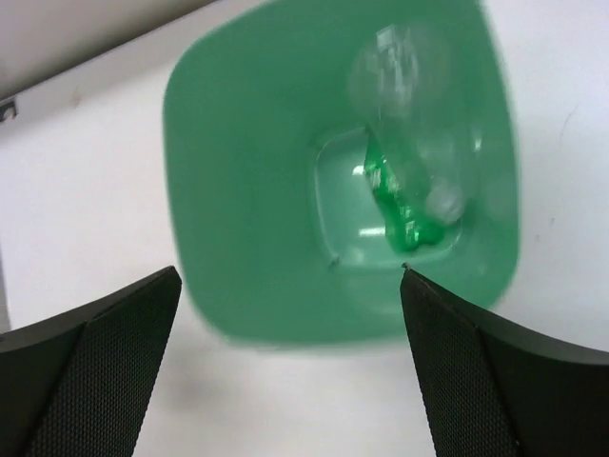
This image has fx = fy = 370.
From the camera, how far is pixel (218, 433)? (Unit: millimetres)
Answer: roughly 559 millimeters
How far away does pixel (234, 29) sit from the point where this was shot? (Unit: millimetres)
Answer: roughly 238 millimeters
How far is pixel (232, 49) located from pixel (33, 129)? (Unit: millimetres)
Answer: roughly 627 millimeters
distance camera pixel (232, 49)
(Unit: millimetres)
Answer: roughly 252 millimeters
From this vantage point, how far off is pixel (33, 129)? (Unit: millimetres)
Answer: roughly 681 millimeters
Find the real distance, not the image one, between pixel (234, 29) and pixel (50, 177). (Unit: millimetres)
Answer: roughly 600 millimeters
Find out if pixel (50, 177) is farther than 1300 millimeters from the camera
Answer: no
